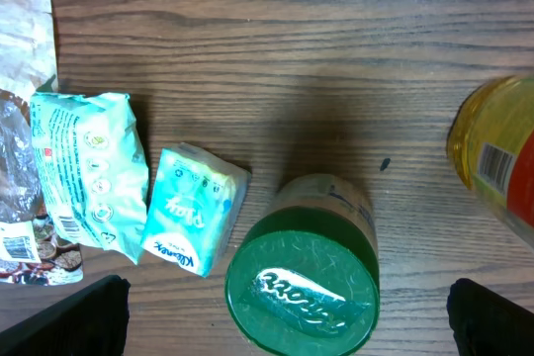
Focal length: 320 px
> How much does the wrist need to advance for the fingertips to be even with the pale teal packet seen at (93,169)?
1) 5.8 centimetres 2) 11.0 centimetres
2)
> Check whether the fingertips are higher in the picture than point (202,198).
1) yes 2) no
2)
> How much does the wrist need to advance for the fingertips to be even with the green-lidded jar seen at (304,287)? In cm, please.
2.6 centimetres
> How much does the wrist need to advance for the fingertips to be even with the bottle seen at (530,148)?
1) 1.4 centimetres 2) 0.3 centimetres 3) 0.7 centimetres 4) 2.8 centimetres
4)
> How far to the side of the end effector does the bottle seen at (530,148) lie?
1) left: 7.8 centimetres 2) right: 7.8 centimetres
2)
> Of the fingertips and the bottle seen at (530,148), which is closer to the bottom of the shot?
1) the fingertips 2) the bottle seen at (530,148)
1)
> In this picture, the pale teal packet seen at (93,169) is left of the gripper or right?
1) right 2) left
2)
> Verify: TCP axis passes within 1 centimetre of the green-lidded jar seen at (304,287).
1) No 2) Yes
1)
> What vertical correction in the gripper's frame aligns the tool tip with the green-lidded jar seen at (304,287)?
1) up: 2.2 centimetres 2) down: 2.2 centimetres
2)
